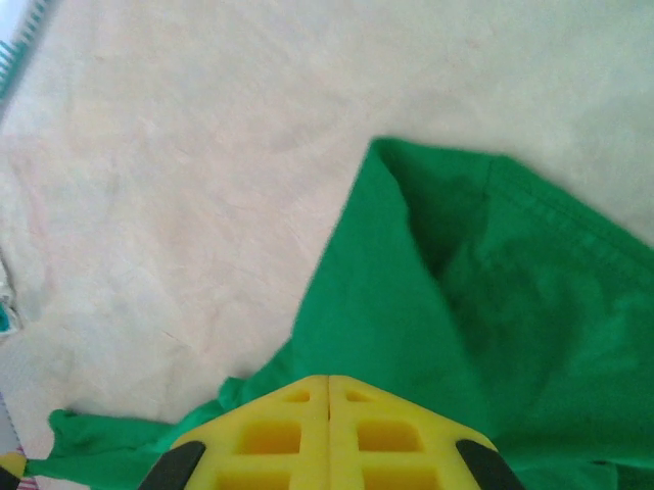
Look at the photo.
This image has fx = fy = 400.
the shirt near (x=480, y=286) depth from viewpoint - 16.0 cm
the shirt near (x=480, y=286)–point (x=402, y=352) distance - 4.4 cm
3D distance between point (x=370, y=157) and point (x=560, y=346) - 10.5 cm
